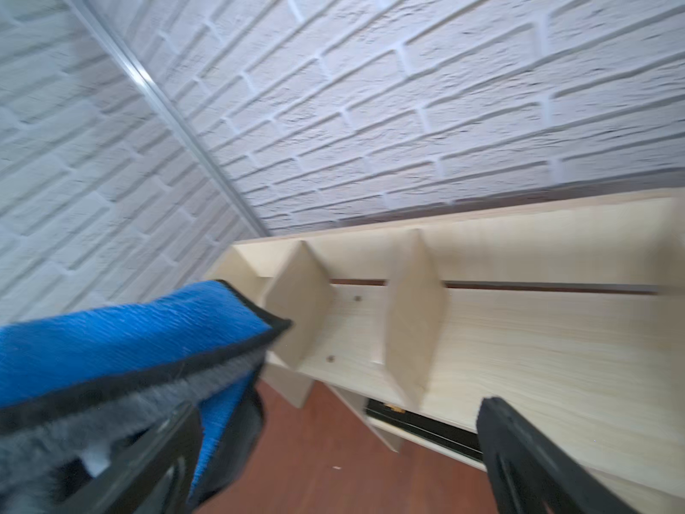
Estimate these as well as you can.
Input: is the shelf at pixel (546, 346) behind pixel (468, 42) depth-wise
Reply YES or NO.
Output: NO
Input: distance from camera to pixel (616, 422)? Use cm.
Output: Estimated at 22.4 cm.
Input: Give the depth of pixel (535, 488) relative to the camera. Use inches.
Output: It's about 2.7 in away.
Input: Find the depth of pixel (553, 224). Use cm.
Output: Depth: 24.0 cm.
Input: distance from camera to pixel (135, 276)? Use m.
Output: 0.709 m.
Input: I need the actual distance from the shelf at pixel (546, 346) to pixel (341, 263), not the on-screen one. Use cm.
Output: Somewhere around 25.6 cm.
